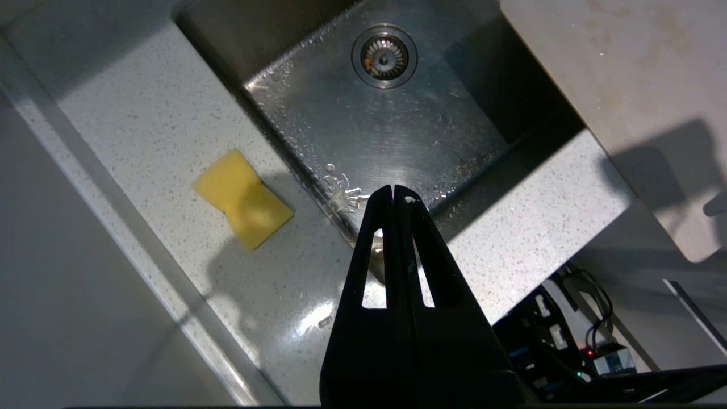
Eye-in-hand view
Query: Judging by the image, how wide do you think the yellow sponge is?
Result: 52mm
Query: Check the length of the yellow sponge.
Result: 97mm
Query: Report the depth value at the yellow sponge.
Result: 381mm
